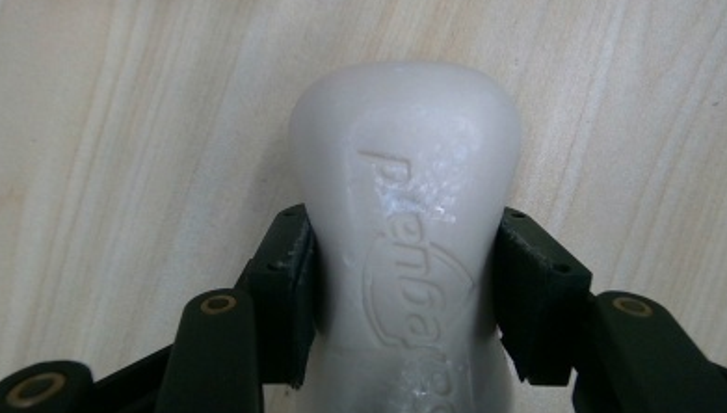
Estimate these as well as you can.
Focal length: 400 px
- Compare the point at [281, 90] with the point at [344, 257]: which one is closer to the camera?
- The point at [344, 257]
- Give me the range from the camera to the point at [452, 369].
- 7.4 centimeters
- Checking: how far is the point at [437, 402] from the point at [452, 369]?
- 0.6 centimeters
- Depth to the point at [21, 309], please.
- 12.3 centimeters
- Range to the point at [231, 306]?
- 6.6 centimeters
- Report the depth value at the point at [62, 179].
- 12.3 centimeters
